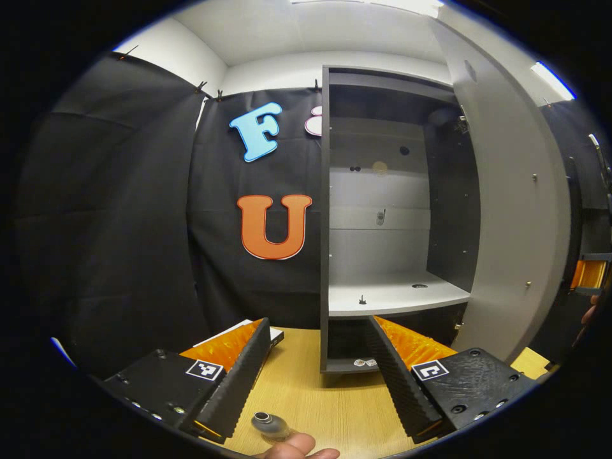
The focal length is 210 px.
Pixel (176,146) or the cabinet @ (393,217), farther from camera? pixel (176,146)
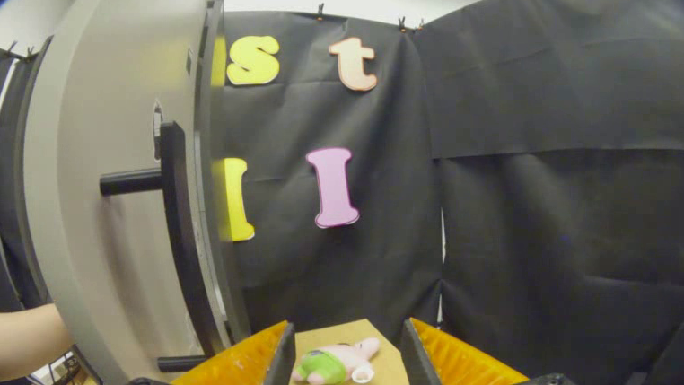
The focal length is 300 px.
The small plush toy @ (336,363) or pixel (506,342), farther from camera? pixel (506,342)
